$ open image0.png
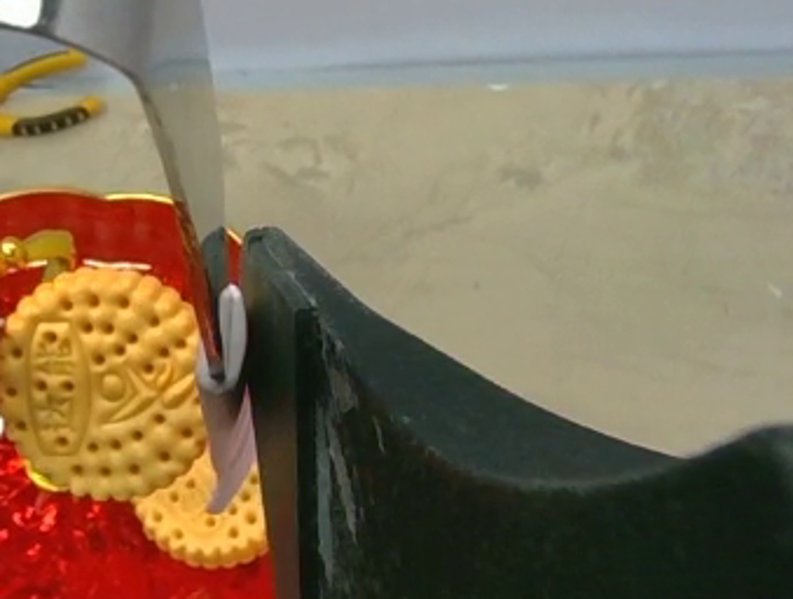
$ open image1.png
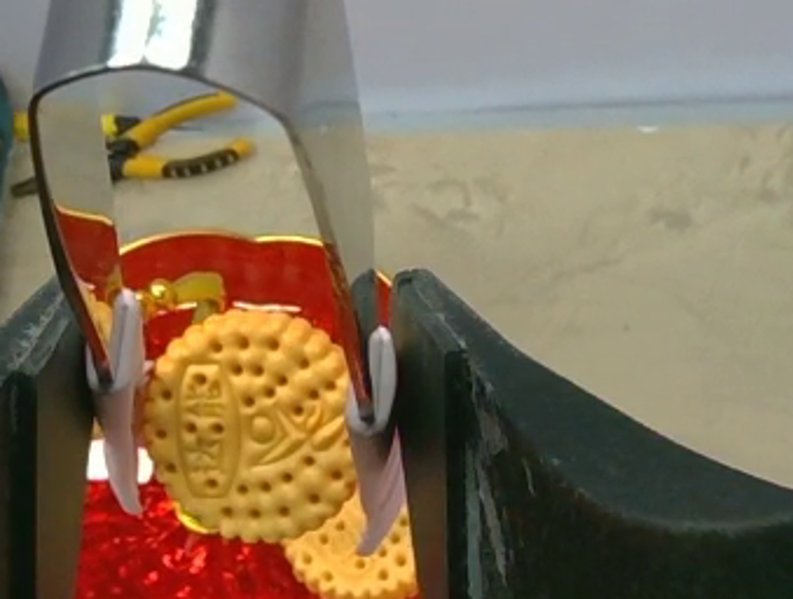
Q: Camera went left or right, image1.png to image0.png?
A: Right.
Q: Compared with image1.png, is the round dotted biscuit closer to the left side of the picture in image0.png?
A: Yes.
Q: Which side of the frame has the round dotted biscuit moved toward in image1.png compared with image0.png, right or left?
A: Right.
